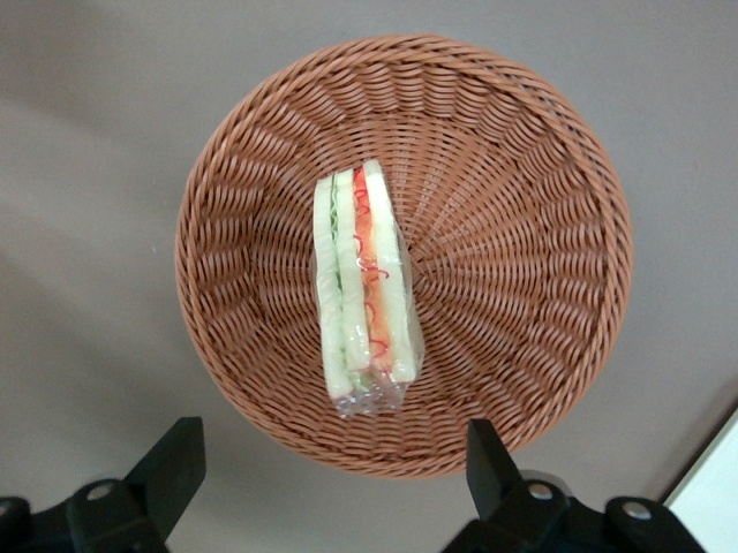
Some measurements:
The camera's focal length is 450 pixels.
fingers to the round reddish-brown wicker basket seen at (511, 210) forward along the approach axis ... 16 centimetres.
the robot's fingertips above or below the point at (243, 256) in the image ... Below.
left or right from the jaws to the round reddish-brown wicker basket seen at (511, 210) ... Right.
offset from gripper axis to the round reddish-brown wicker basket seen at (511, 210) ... 11 centimetres to the right; 8 centimetres up.
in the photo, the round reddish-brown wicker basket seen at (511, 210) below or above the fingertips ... Above.
